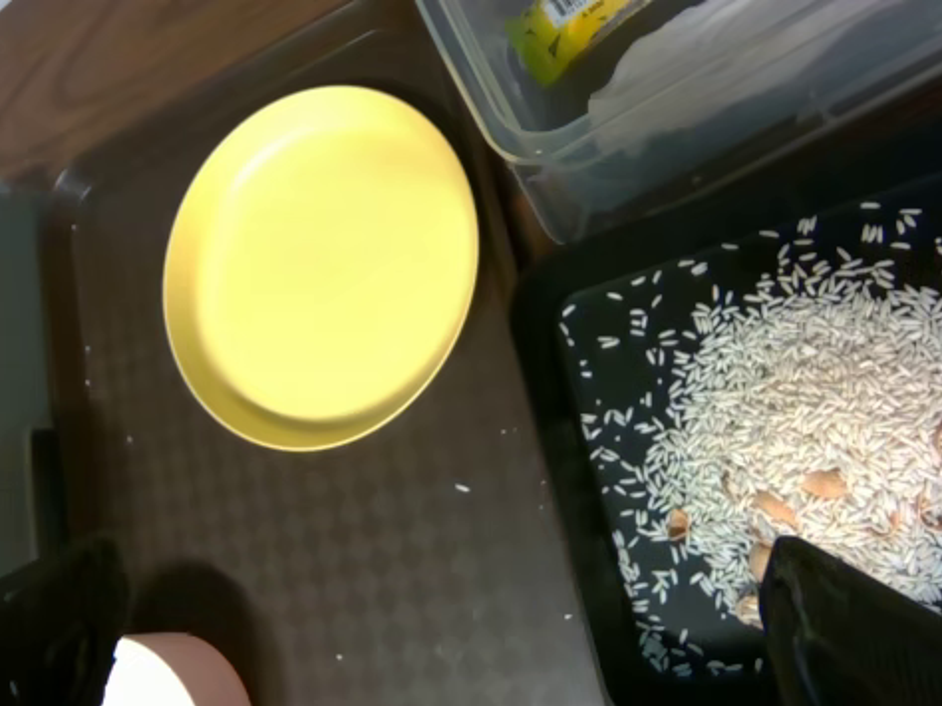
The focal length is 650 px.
Which way should the black tray at x=766, y=201 slide to reach the farther side edge of the photo, right or left?
left
Would rotating the camera to the right push the black tray at x=766, y=201 further from the centre of view?
no
